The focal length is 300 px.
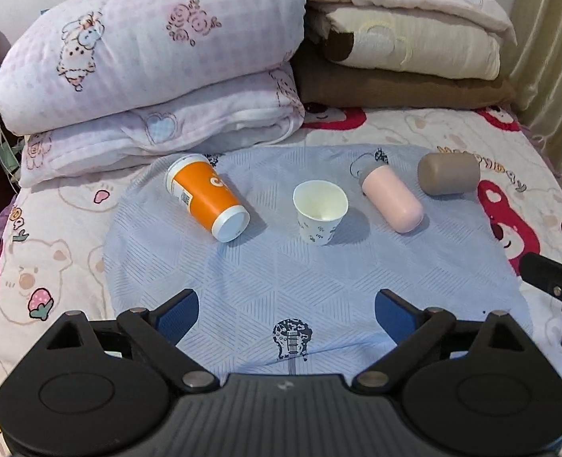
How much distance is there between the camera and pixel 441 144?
0.605 meters

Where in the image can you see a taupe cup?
(447,173)

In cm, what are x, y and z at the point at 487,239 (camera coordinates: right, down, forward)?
(37.0, 2.1, 44.1)

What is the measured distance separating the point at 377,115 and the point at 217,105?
387 millimetres

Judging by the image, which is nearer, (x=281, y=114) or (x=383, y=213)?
(x=383, y=213)

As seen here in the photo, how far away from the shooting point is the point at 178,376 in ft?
0.202

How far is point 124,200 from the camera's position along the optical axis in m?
0.503

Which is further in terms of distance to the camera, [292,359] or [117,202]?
[117,202]

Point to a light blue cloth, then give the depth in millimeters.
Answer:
[320, 288], 406 millimeters

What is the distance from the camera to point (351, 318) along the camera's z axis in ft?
1.248

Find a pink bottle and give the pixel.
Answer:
(393, 198)

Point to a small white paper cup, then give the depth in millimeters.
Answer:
(320, 212), 414 millimeters

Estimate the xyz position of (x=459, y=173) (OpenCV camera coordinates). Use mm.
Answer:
(311, -95, 444)

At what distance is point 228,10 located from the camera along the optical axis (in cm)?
36.3

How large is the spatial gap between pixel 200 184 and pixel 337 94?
0.392m

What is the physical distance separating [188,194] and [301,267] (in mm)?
197

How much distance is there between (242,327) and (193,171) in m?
0.240

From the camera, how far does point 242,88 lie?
49.8 cm

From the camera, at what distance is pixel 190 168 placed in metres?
0.438

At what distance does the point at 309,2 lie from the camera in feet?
1.676

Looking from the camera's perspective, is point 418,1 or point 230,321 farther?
point 418,1

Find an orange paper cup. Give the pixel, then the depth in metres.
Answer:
[206,196], 0.417 metres
